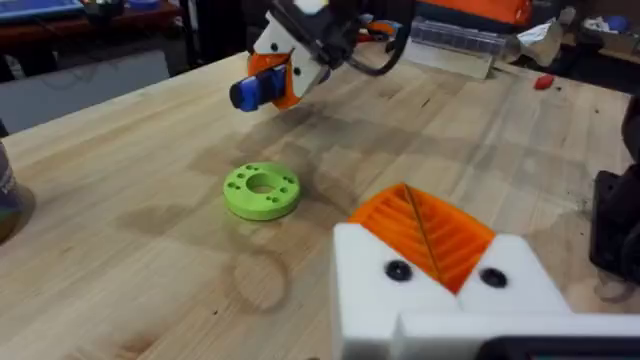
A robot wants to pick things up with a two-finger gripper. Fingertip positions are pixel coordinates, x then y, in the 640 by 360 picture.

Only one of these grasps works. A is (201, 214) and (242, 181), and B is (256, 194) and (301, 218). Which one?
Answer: B

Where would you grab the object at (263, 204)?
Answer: [[259, 233], [262, 192]]

